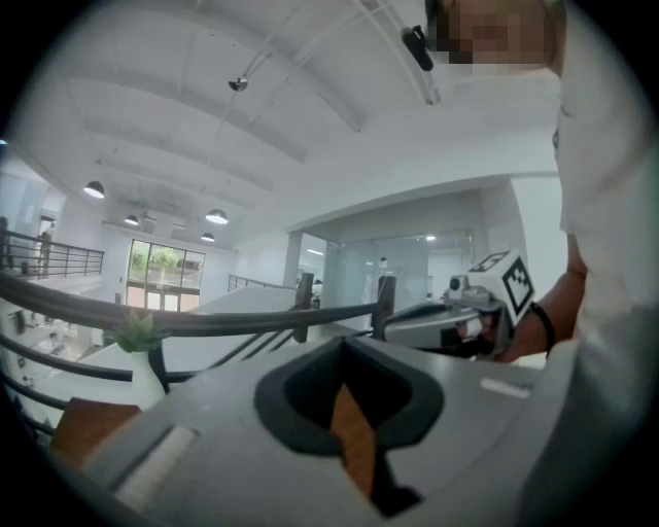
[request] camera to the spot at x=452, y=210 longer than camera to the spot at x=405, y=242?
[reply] no
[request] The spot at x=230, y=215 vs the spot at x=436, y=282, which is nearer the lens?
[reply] the spot at x=436, y=282
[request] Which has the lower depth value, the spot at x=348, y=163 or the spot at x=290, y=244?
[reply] the spot at x=348, y=163
